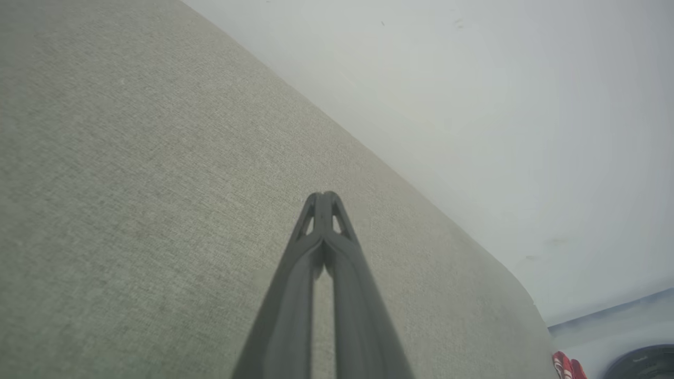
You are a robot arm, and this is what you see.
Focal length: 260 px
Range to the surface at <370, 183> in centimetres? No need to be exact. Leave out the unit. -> 37
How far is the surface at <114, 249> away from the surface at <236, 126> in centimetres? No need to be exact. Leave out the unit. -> 15
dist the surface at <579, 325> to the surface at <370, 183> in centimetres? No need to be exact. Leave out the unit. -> 128
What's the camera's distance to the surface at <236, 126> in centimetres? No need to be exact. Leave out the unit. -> 26
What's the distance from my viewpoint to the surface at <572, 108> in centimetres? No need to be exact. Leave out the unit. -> 56
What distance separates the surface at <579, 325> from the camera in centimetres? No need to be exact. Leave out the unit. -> 100
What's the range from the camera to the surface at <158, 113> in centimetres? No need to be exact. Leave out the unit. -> 21
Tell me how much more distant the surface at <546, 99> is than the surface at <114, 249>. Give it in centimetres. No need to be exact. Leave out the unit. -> 42
